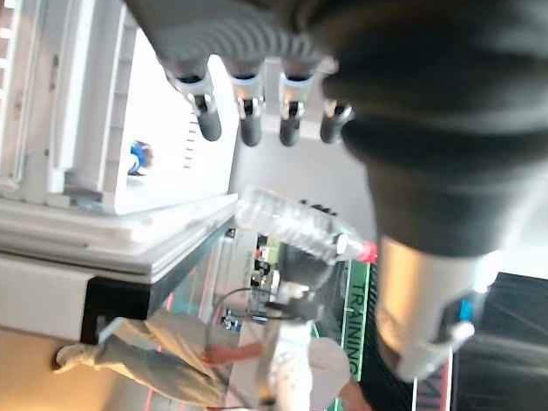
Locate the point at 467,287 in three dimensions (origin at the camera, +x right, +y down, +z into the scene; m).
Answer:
(0.056, 0.024, 0.078)

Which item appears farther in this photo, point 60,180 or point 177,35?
point 60,180

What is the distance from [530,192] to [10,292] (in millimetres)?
259

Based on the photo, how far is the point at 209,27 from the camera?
0.073 metres

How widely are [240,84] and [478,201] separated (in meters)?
0.128

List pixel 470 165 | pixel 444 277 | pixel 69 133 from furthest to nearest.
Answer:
pixel 69 133
pixel 444 277
pixel 470 165

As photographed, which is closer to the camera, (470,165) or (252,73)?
(470,165)

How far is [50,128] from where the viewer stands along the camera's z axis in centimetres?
25.3

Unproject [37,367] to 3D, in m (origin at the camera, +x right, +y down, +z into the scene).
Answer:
(-1.030, 0.704, 1.163)

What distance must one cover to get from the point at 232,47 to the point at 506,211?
0.081m

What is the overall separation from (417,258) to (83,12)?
324mm

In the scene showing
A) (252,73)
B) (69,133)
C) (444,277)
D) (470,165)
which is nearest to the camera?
(470,165)

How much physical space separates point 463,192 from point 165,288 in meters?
0.189

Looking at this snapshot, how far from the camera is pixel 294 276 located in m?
0.436

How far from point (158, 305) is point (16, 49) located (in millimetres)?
266

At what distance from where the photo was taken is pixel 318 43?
64 mm

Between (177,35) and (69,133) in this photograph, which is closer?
(177,35)

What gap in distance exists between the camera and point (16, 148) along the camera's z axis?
0.254 m

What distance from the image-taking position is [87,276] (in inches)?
6.90

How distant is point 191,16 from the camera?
71 mm

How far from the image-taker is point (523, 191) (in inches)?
2.30

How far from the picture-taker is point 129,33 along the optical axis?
0.253 m

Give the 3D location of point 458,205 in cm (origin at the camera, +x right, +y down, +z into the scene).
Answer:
(4.3, 0.0, 6.3)
